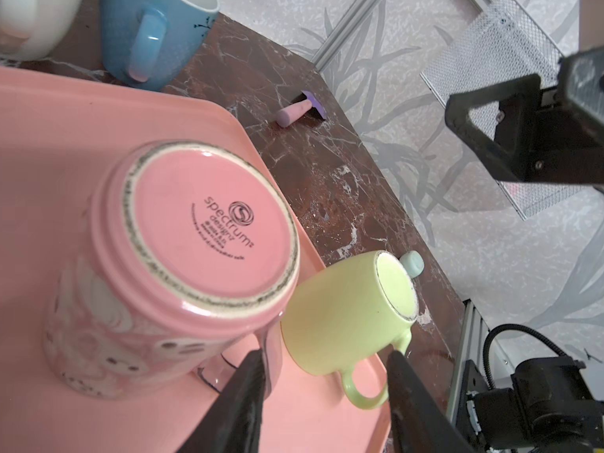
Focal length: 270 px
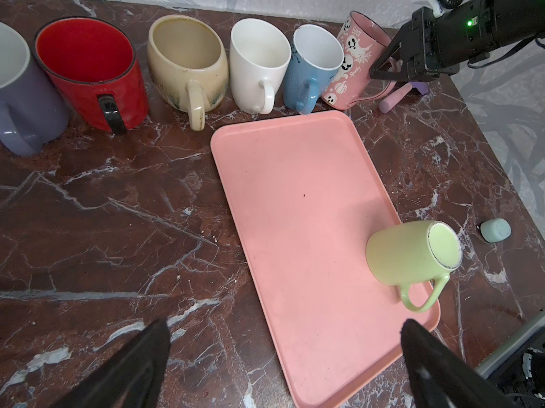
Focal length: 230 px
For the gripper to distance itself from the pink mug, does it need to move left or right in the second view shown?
Left

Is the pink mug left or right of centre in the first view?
Left

